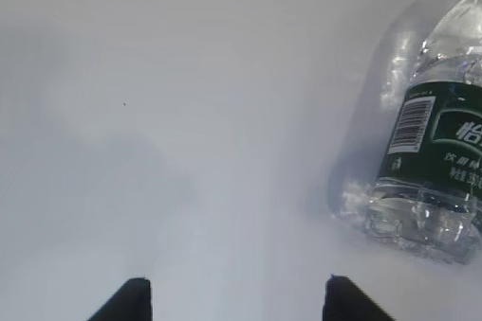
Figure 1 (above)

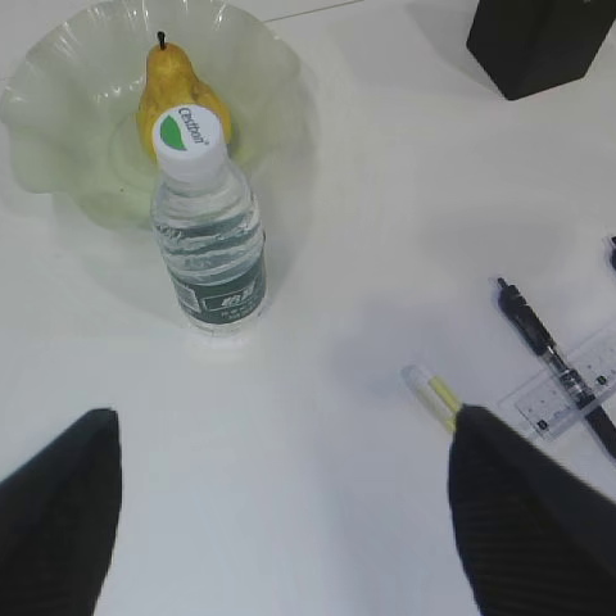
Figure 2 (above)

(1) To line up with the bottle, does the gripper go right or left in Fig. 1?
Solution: Right
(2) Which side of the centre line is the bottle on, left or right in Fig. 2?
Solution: Left
